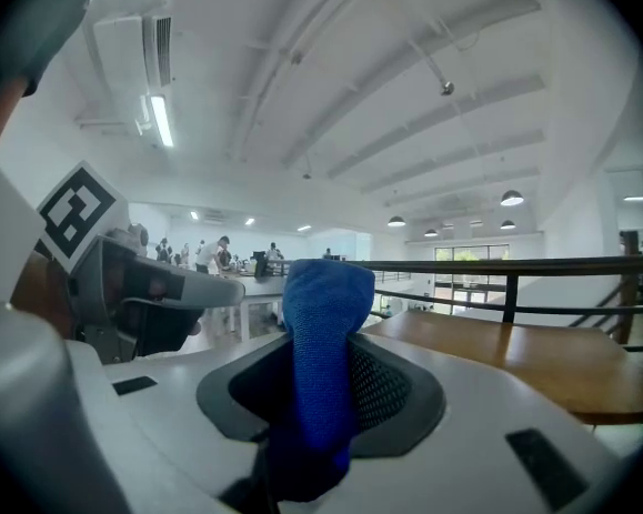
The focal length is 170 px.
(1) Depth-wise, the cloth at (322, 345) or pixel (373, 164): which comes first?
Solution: cloth at (322, 345)
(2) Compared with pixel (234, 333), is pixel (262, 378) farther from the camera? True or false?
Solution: false
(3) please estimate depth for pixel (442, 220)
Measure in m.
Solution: 5.1
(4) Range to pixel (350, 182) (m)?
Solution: 4.8
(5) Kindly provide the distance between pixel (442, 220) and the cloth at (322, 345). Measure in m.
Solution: 6.7
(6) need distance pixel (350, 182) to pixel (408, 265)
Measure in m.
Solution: 4.4
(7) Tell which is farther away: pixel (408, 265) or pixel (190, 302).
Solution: pixel (408, 265)
